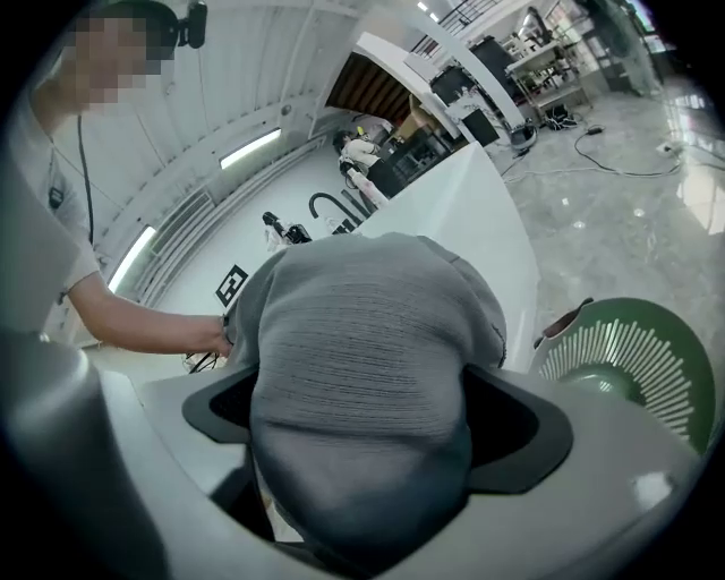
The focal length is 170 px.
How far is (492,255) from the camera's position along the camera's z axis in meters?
0.265

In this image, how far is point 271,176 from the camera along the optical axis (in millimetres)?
2874

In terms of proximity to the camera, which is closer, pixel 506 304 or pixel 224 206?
pixel 506 304

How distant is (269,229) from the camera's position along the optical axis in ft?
7.098

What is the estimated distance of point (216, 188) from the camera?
2216 millimetres

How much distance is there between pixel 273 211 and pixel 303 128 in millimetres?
1827

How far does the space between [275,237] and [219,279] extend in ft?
5.210

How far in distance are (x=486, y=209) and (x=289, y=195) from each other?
12.498ft

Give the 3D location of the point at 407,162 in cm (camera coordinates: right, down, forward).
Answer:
(69.4, -191.9, 237.2)

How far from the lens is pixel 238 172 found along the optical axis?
2.378m

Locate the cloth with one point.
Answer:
(364, 340)

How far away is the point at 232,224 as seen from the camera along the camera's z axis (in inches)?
105.84

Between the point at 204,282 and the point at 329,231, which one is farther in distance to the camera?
the point at 329,231

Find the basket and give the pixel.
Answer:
(634, 351)

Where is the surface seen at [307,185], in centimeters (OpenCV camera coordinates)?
(-122.8, -214.3, 338.1)

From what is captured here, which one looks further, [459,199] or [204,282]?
[204,282]

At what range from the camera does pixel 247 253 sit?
9.234 feet

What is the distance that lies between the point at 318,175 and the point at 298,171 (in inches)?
18.49

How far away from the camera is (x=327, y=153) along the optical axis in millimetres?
3632
